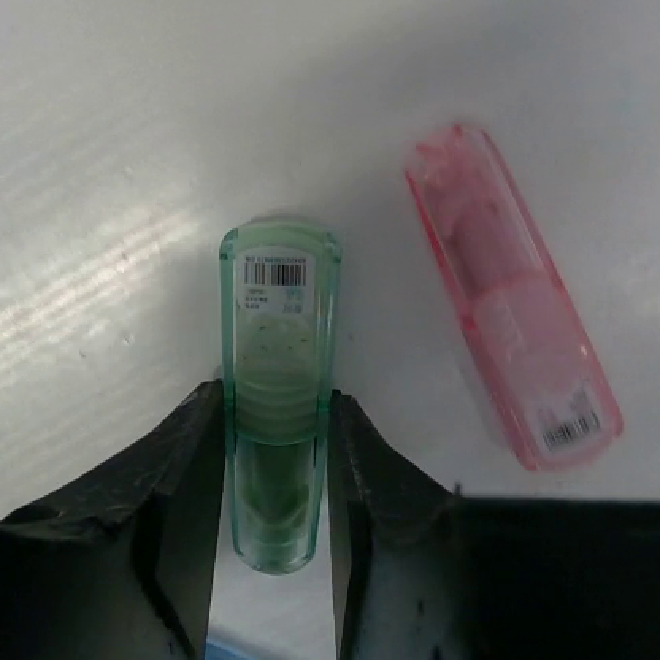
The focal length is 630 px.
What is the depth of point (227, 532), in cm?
15.8
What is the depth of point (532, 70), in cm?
14.1
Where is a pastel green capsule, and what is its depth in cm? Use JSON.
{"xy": [276, 346], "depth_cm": 13.8}
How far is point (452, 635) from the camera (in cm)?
3.5
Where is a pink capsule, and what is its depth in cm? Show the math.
Pixel: (514, 305)
Endpoints: (437, 133), (580, 463)
Apparent size = sqrt((580 - 437)^2 + (463 - 133)^2) = 360 px
Physical size ≈ 8.5 cm
Depth = focal length * physical size / apparent size = 630 * 8.5 / 360 = 14.9 cm
